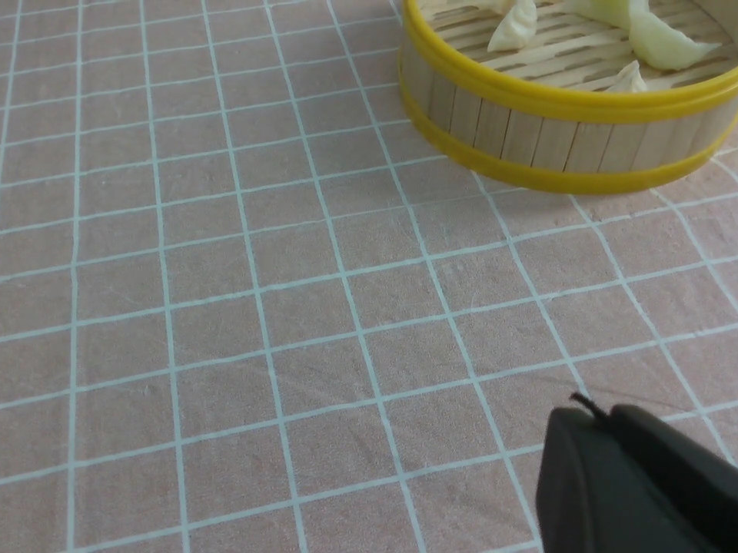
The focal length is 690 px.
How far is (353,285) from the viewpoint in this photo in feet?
1.23

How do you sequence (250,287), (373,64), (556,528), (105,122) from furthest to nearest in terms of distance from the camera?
(373,64)
(105,122)
(250,287)
(556,528)

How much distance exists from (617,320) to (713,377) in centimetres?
5.0

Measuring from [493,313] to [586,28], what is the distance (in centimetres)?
23.4

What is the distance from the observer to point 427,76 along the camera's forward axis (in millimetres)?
422

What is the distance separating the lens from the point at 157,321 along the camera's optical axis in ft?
1.18

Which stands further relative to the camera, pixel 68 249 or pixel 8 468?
pixel 68 249

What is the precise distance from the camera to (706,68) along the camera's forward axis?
45.2 cm

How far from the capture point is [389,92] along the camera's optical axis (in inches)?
18.87

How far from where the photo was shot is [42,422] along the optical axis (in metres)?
0.32

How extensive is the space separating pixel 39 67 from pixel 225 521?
0.38 meters

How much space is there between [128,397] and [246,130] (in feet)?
0.66

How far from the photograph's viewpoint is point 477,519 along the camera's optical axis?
298mm

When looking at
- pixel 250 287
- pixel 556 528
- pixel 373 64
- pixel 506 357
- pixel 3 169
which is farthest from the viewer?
pixel 373 64

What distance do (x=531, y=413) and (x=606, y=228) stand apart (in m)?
0.13

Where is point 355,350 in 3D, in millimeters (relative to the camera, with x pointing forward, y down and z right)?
(350, 37, -7)

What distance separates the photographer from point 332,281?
1.238 feet

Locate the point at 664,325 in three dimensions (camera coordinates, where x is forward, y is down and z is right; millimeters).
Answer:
(362, 25, 149)

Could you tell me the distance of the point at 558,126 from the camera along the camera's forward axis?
1.273 feet

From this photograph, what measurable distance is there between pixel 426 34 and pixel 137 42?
23.7cm

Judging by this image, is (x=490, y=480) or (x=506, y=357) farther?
(x=506, y=357)

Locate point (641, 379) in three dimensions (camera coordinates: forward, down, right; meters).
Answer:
(0.342, 0.049, 0.130)

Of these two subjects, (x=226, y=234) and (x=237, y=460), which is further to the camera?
(x=226, y=234)
